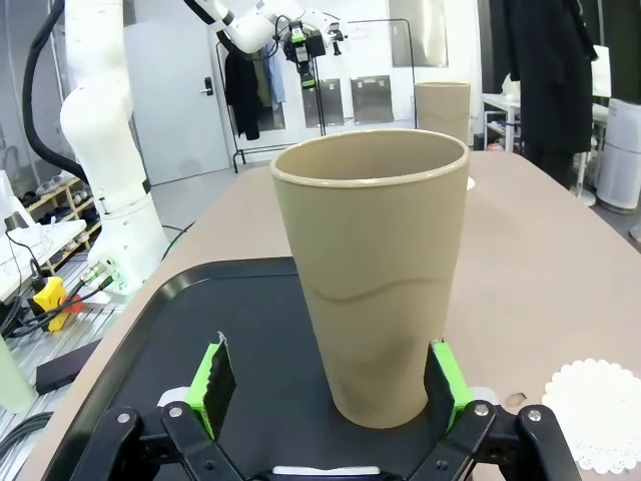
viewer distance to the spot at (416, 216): 0.122 metres
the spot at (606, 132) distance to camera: 2.102 metres
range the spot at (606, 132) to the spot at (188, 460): 3.139 metres
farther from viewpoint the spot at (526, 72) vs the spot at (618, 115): the spot at (618, 115)
